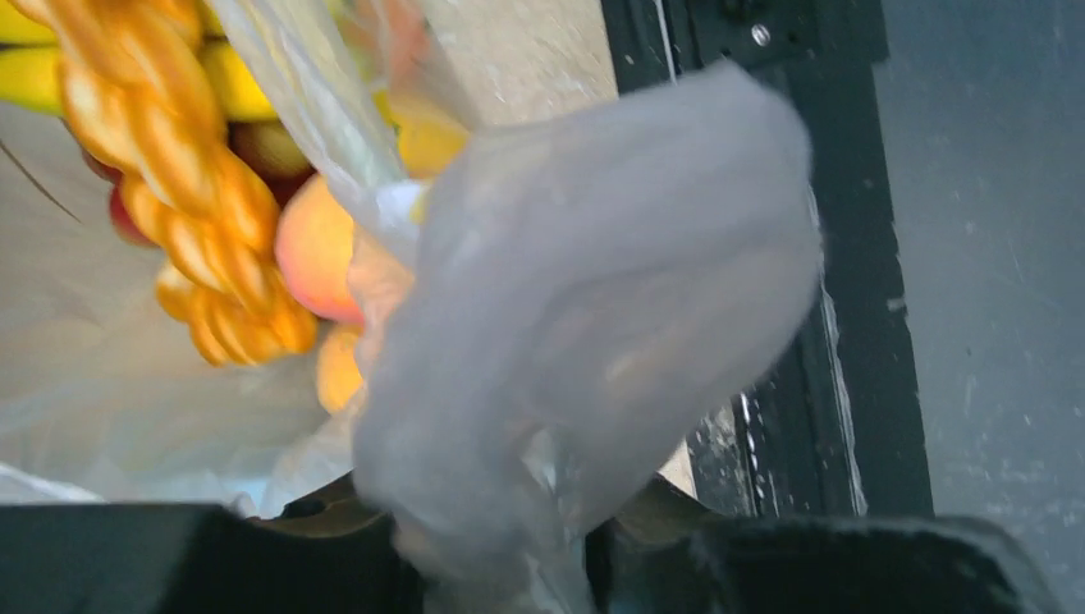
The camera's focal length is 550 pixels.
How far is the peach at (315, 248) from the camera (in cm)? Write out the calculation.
Actual size ≈ 6.0 cm
Edges: (309, 179), (321, 316)
Apparent size = √((321 − 309)² + (316 − 179)²) = 138 px
Distance from the camera = focal length × actual size / apparent size = 550 × 6.0 / 138 = 23.9 cm
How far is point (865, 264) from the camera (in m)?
0.340
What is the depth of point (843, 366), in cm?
34.7
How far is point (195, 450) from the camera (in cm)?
32.3
